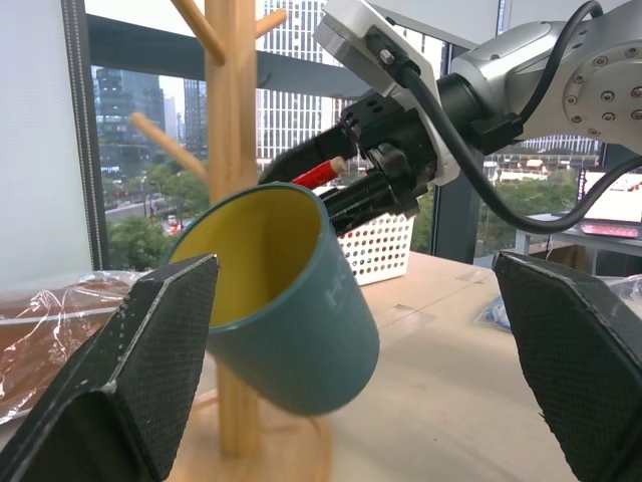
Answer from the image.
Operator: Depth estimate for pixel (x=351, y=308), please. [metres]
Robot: 0.18
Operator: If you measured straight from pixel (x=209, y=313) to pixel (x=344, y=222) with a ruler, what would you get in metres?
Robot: 0.13
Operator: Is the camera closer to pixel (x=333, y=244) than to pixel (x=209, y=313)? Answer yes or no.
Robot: no
